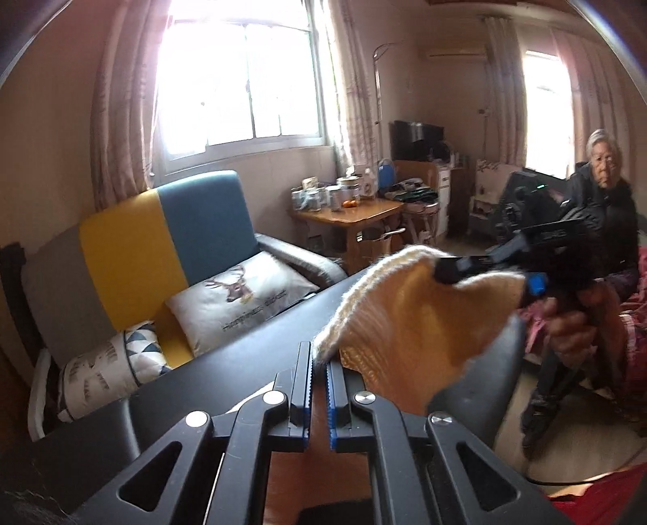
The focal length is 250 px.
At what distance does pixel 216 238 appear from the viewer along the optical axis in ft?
3.259

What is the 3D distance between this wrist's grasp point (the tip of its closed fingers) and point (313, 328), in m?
0.450

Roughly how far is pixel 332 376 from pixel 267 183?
4.844ft

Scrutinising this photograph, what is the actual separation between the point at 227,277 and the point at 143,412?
0.625 meters

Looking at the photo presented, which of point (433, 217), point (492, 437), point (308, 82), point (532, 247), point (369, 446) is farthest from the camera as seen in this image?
point (433, 217)

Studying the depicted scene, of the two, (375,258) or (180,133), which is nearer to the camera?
(180,133)

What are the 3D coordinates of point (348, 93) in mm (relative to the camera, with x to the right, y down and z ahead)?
(197, -1236, 1307)

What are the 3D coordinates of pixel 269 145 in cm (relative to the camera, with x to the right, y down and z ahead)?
(-30.3, -82.1, 134.8)

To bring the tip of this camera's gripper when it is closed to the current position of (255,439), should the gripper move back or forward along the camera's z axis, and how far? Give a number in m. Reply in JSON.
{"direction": "back", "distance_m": 0.070}

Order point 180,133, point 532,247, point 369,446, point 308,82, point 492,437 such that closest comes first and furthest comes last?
point 369,446 → point 532,247 → point 492,437 → point 180,133 → point 308,82

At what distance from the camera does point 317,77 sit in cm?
136.6

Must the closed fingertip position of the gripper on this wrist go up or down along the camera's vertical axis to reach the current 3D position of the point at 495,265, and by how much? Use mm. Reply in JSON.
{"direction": "up", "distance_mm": 46}

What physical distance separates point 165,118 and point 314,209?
102.1 cm

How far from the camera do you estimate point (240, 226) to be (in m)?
1.061

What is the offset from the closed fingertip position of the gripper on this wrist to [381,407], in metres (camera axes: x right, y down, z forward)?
(0.021, 0.007, -0.058)

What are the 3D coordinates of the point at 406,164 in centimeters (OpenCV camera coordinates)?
(79.7, -104.2, 200.2)

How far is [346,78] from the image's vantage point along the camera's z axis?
1250 millimetres

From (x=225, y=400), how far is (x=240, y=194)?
0.897 metres

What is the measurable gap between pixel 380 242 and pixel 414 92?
2.078 meters

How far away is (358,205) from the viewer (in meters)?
1.473

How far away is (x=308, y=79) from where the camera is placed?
53.60 inches

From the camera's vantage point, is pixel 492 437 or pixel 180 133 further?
pixel 180 133

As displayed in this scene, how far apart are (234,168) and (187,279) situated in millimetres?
698

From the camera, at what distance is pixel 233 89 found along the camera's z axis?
3.531ft

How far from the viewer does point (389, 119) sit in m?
1.925

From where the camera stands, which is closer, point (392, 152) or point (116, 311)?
point (116, 311)

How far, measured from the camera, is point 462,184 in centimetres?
238.7
